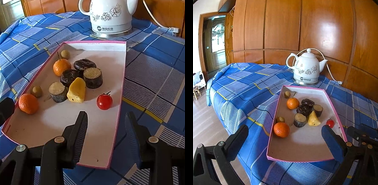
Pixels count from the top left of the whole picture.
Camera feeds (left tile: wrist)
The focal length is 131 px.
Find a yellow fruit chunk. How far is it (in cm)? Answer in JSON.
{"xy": [77, 90], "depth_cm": 21.6}
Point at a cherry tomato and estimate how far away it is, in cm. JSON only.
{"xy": [104, 101], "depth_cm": 20.4}
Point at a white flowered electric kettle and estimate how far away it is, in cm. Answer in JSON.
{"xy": [111, 16], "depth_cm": 37.5}
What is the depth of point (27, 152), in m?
0.061
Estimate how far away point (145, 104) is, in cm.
22.2
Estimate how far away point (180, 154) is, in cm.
6.4
